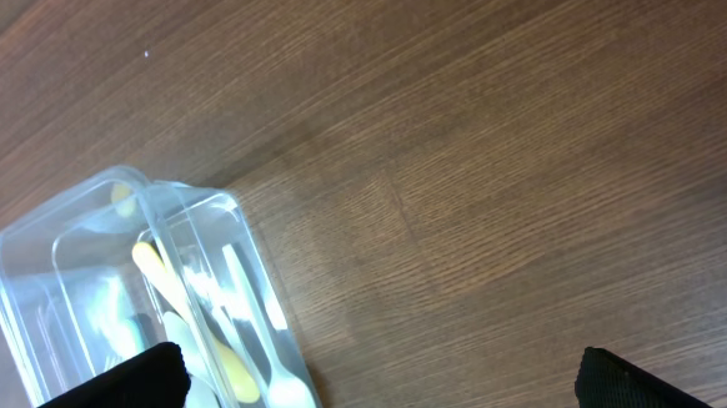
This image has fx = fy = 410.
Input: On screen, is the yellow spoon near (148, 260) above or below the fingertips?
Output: Above
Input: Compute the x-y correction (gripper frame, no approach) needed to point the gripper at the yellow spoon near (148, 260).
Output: Left: 18.7 cm, down: 9.3 cm
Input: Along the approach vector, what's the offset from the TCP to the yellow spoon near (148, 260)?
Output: 20.5 cm
